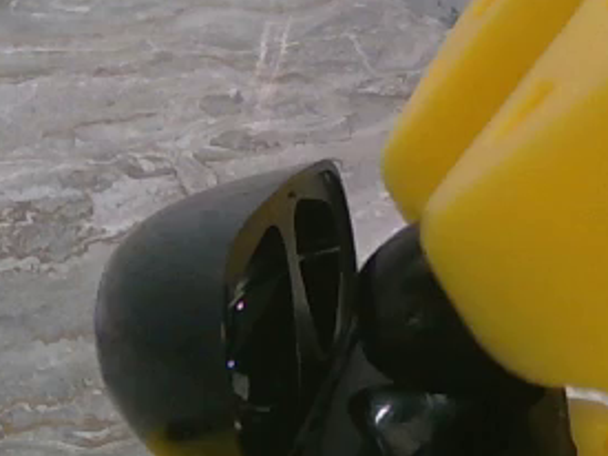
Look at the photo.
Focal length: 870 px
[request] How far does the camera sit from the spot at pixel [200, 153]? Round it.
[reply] Close to 0.48 m.
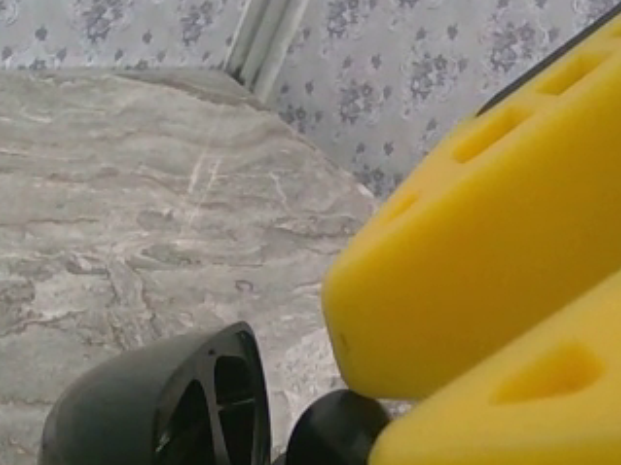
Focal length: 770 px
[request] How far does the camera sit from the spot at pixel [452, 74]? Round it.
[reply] Close to 0.73 m.
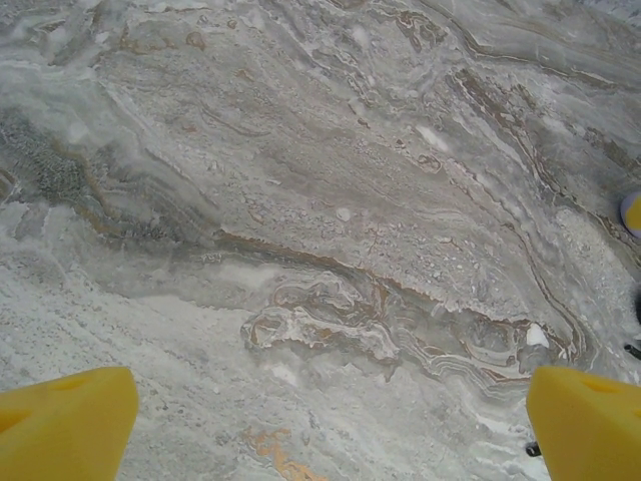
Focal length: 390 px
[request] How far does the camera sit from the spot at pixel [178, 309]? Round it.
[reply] Close to 0.23 m.
